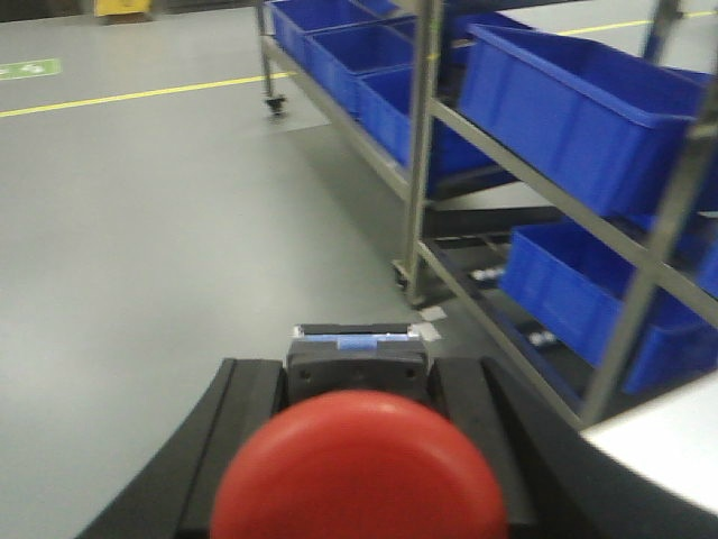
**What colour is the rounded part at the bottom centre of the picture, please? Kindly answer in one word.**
Red

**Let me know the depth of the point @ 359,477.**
0.07 m

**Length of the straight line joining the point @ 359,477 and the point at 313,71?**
2.17 m

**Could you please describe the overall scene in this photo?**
The photo shows an indoor space with a smooth grey floor and a yellow line running across it in the background. Metal racks on wheels stand on the right, holding blue plastic containers. At the bottom, a black device with a rounded red part is seen up close.

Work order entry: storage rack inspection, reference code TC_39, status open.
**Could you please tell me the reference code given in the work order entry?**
The reference code is TC_39.

